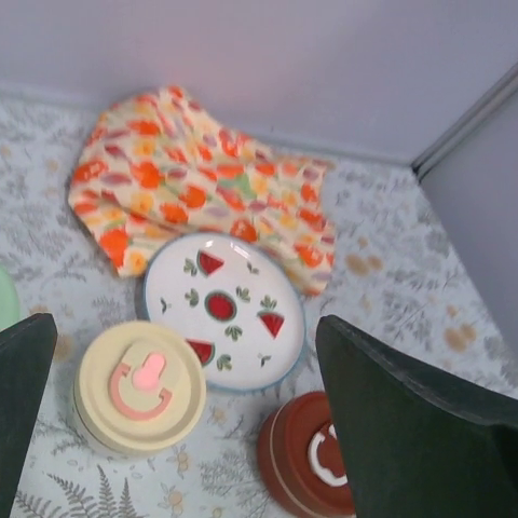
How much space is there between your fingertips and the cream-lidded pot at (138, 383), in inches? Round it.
approximately 11 in
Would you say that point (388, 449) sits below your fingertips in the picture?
yes
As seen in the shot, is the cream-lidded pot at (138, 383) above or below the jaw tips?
below
